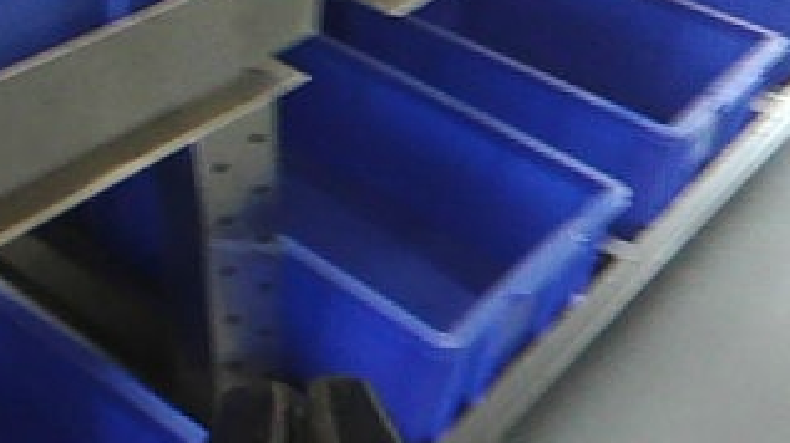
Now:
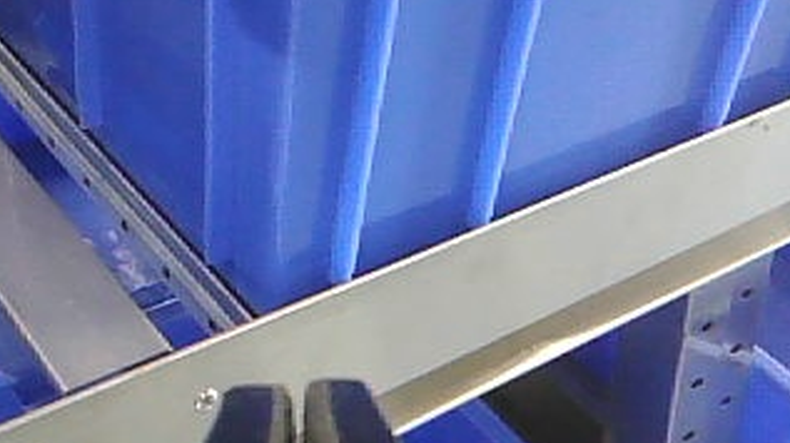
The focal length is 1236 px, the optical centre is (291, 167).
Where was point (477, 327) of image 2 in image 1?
out of view
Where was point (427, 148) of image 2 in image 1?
out of view
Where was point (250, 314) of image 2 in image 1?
out of view
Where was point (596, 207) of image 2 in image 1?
[15, 93]
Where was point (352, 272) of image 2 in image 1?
out of view
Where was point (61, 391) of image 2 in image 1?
out of view
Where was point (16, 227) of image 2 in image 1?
out of view
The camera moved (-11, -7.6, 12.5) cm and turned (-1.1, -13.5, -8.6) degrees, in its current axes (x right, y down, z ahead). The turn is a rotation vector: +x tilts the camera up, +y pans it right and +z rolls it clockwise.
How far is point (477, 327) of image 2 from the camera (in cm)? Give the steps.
Same point in image 1: out of view, so can't triangulate
Estimated depth ≈ 51.3 cm
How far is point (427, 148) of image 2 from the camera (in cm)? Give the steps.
Same point in image 1: out of view, so can't triangulate
Estimated depth ≈ 45.0 cm
